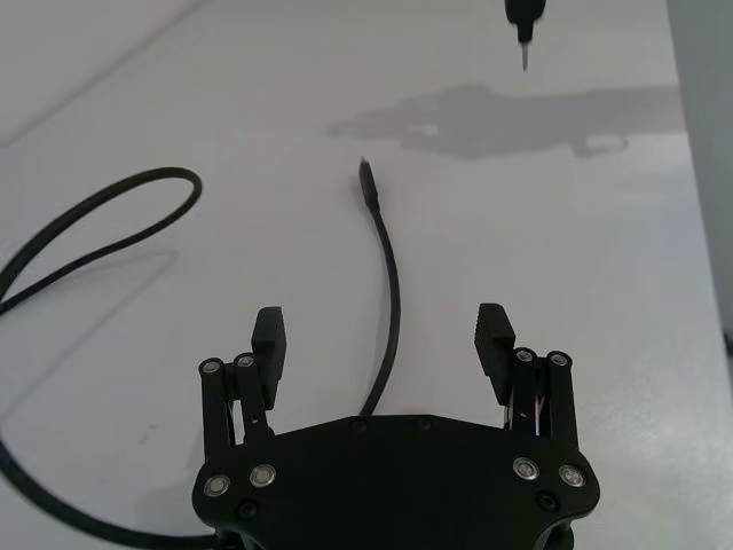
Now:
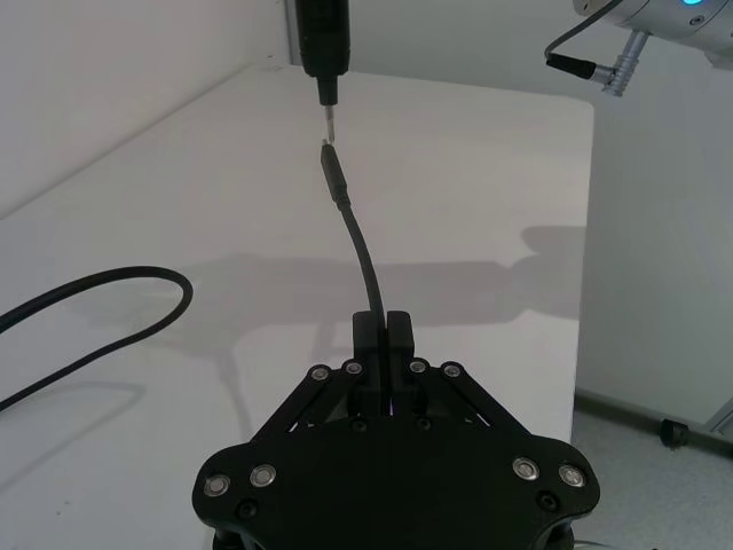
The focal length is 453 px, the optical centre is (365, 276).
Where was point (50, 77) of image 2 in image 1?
out of view
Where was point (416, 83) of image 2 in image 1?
out of view
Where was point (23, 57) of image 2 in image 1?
out of view
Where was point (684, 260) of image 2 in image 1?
out of view
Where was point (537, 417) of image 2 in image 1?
[671, 291]
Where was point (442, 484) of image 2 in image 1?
on the gripper
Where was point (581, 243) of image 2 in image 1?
[674, 111]
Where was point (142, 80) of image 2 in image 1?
out of view
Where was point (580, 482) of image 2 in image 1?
on the gripper
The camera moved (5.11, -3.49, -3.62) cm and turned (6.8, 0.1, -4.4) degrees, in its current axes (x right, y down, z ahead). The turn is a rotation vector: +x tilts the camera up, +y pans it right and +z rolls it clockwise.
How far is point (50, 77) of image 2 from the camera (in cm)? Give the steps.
Same point in image 1: out of view, so can't triangulate
Estimated depth ≈ 44.9 cm
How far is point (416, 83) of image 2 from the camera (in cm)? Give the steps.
Same point in image 1: out of view, so can't triangulate
Estimated depth ≈ 66.3 cm
